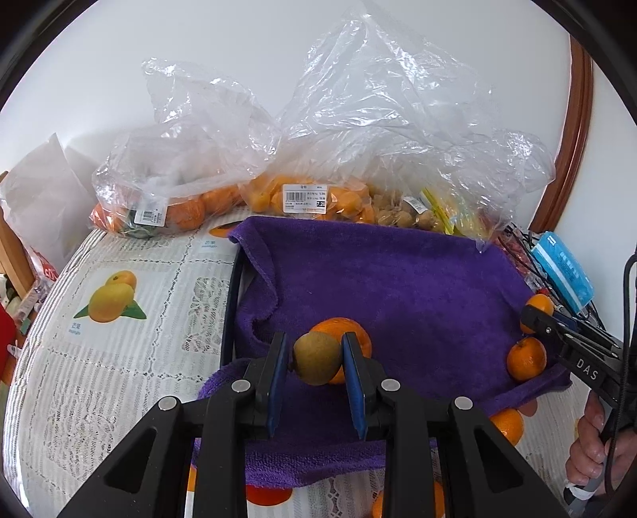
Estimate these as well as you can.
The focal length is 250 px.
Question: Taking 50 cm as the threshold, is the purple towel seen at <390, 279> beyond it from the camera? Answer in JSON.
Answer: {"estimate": false}

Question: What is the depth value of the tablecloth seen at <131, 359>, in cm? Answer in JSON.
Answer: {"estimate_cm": 13.9}

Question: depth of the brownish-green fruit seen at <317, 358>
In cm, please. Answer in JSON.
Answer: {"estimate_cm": 10.4}

